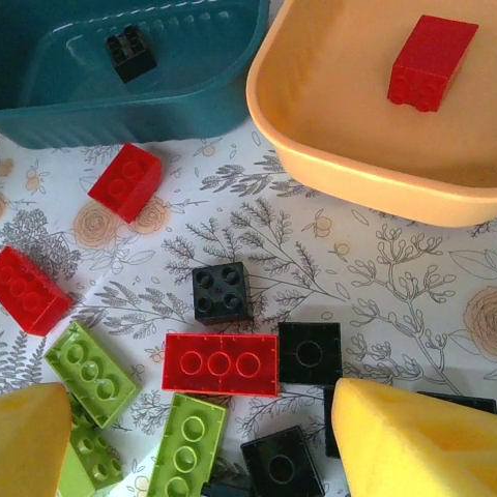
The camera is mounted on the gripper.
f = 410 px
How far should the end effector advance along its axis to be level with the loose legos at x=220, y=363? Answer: ~105 mm
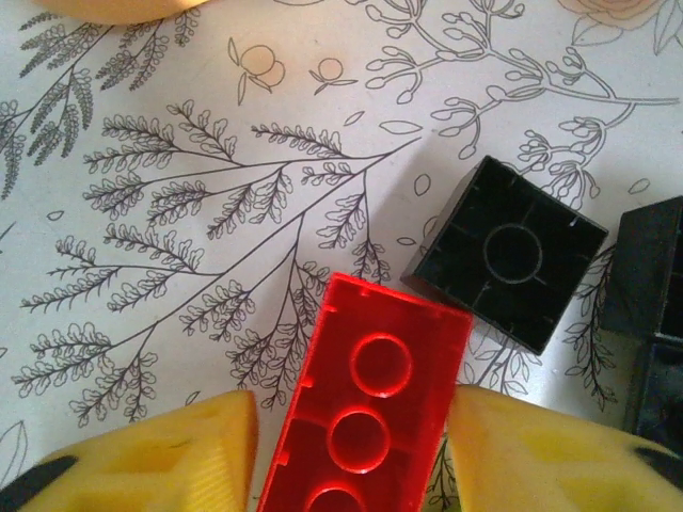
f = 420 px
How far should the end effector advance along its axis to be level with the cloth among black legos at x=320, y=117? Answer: ~51 mm
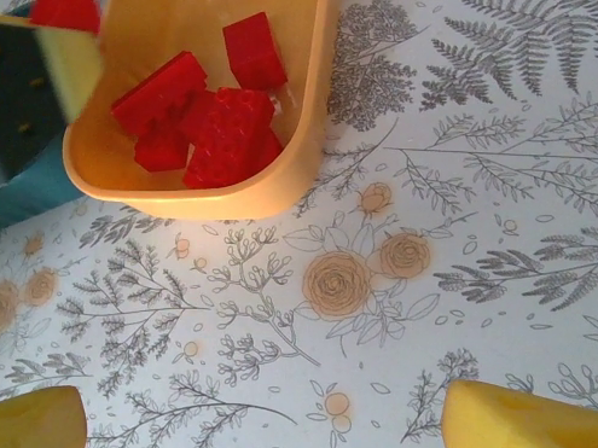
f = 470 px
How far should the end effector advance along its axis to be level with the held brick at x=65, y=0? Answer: ~139 mm
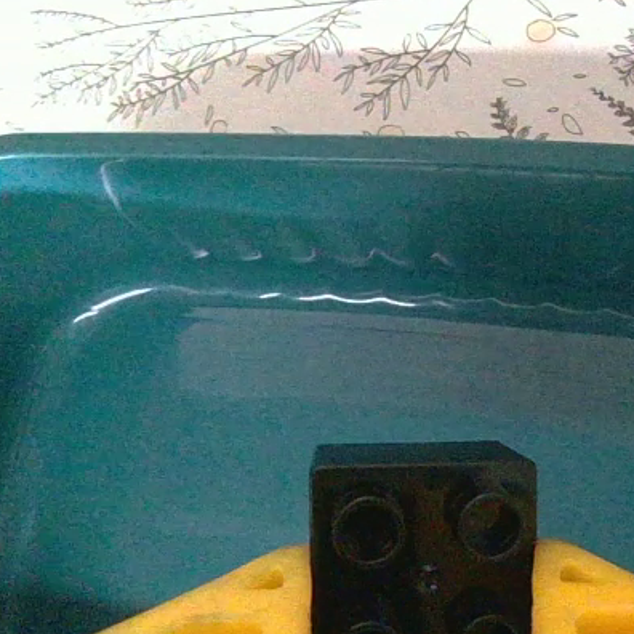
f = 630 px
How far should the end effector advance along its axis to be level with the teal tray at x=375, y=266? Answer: ~85 mm
